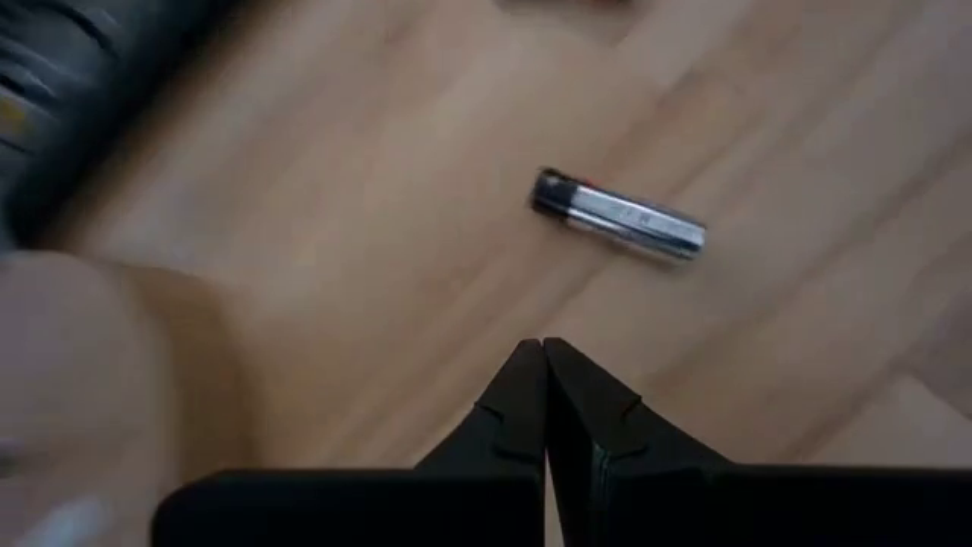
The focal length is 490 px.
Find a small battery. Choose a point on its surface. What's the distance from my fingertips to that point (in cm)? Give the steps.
Where the fingertips would meet: at (535, 363), depth ≈ 11.0 cm
Small battery: at (649, 227), depth ≈ 13.9 cm
Ahead = object depth - fingertip depth = 13.9 - 11.0 = 2.9 cm
Right of the fingertips ≈ 3.5 cm
Down from the fingertips ≈ -3.3 cm
Straight-line distance = sqrt(ahead^2 + right^2 + down^2) = sqrt(2.9^2 + 3.5^2 + (-3.3)^2) = 5.6 cm
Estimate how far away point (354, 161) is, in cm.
17.7
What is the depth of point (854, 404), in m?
0.123
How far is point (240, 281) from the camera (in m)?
0.183
